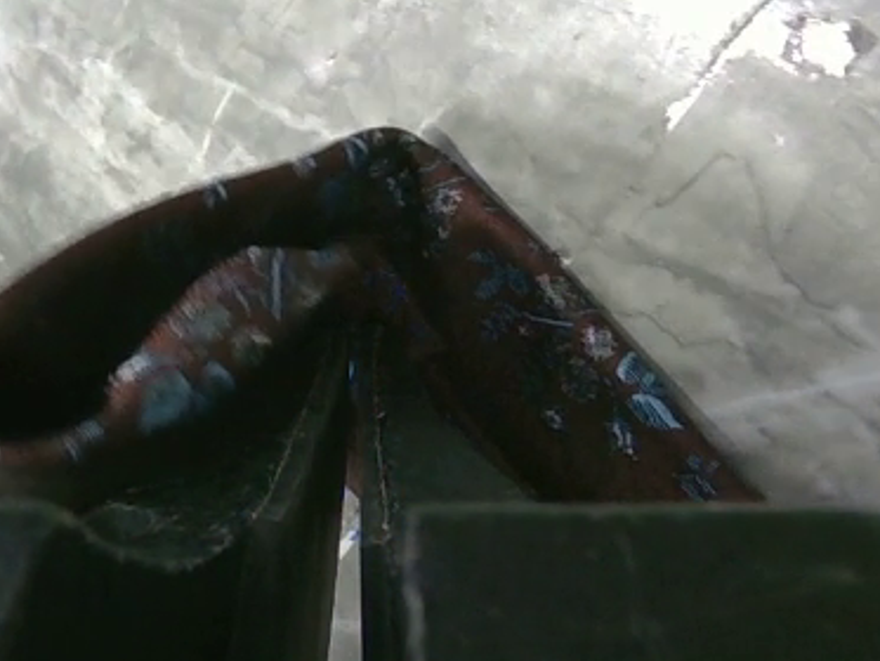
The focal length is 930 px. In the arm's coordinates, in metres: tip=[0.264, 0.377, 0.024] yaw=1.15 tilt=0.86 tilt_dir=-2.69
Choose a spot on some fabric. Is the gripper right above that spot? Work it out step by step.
Fabric: at (522, 343)
Spot straight below the gripper: (392, 328)
Gap right in the image: about 0.028 m
Gap up in the image: about 0.009 m
Image right, in the arm's axes = (cos(yaw), sin(yaw)) = (cos(1.15), sin(1.15)) = (0.408, 0.913)
Image up, in the arm's axes = (-sin(yaw), cos(yaw)) = (-0.913, 0.408)
Move = gap right * image right + gap up * image up = 0.028 * (0.408, 0.913) + 0.009 * (-0.913, 0.408) = (0.003, 0.029) m
Goal = tip + move = (0.264, 0.377) + (0.003, 0.029) = (0.267, 0.406) m
Length of the move = sqrt(0.003^2 + 0.029^2) = 0.029 m
Lined up (within 0.02 m)? 0.029 >= 0.02, so no
